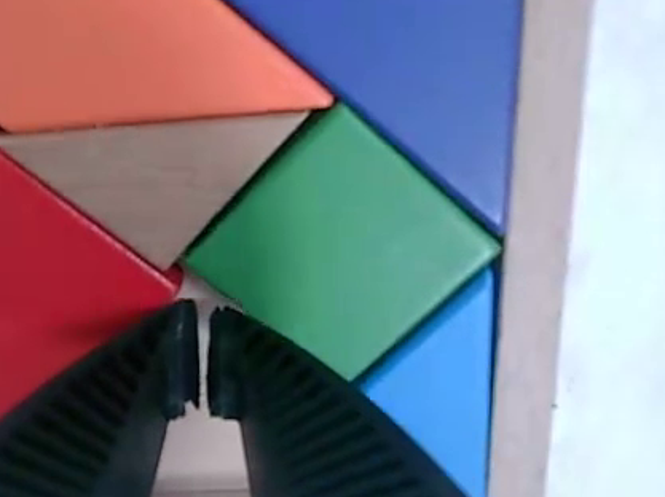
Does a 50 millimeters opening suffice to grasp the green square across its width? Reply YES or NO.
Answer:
YES
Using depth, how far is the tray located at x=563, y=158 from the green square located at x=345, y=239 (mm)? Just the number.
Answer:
34
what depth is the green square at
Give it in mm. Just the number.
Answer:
111
